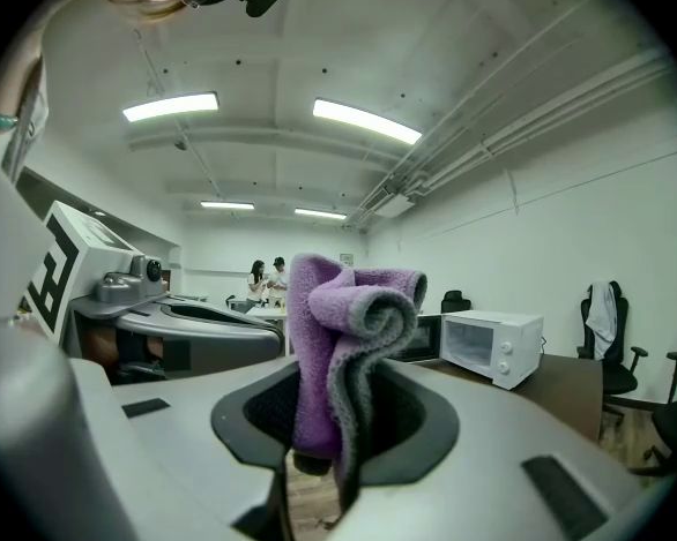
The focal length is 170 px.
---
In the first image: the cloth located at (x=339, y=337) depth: 8cm
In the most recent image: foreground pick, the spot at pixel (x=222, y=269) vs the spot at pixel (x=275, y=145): The spot at pixel (x=275, y=145)
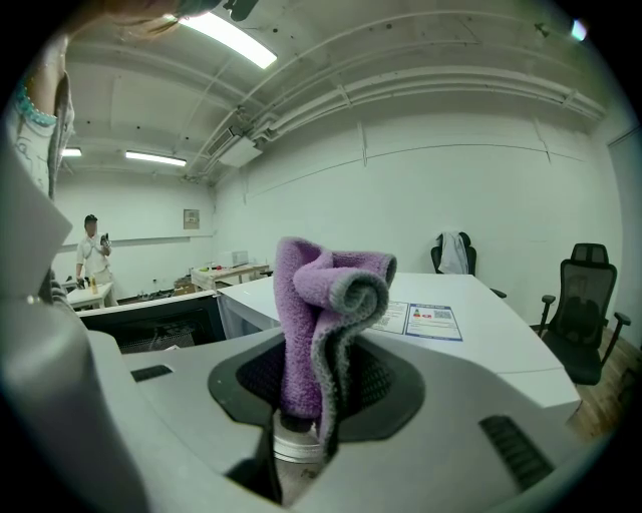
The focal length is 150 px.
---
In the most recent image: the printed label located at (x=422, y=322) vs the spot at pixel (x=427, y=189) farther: The spot at pixel (x=427, y=189)
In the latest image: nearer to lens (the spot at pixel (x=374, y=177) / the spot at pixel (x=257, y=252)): The spot at pixel (x=374, y=177)
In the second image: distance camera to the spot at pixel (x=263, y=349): 7cm
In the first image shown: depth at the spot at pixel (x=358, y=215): 467cm
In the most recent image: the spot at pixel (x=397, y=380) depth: 5cm
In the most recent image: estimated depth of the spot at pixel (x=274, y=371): 8cm
